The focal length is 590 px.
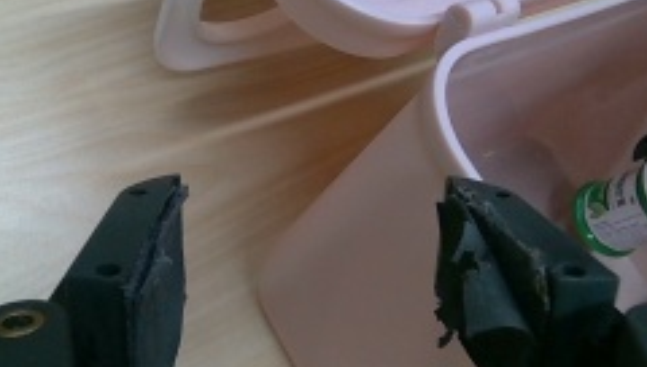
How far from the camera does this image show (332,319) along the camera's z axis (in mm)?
187

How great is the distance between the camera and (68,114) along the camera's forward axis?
22.6 centimetres

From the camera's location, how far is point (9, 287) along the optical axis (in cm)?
18.8

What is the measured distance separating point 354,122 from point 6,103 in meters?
0.157

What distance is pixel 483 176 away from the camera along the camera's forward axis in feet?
1.028

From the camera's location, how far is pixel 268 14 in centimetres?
24.5

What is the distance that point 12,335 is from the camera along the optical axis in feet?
0.204

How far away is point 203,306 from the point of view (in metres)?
0.216

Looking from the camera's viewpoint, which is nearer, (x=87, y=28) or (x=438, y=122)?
(x=438, y=122)

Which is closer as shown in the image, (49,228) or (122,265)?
(122,265)

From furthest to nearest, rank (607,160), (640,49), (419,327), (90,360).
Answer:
(607,160) > (640,49) > (419,327) > (90,360)

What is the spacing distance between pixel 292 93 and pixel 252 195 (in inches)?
2.46

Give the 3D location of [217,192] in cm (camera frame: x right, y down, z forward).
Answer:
(-4.5, 0.4, 24.1)

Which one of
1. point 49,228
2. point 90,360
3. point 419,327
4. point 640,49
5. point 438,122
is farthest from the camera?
point 640,49

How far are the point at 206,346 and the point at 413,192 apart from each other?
109mm

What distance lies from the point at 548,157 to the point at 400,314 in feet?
0.701

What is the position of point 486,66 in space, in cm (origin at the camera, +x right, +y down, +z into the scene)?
(4.7, -3.4, 17.6)

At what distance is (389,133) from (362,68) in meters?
0.169

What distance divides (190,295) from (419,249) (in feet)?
0.340

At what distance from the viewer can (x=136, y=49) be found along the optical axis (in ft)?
0.835

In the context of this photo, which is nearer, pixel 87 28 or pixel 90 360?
pixel 90 360

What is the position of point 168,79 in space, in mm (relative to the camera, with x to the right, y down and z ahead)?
(-69, -46, 255)

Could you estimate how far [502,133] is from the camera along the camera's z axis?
12.70 inches
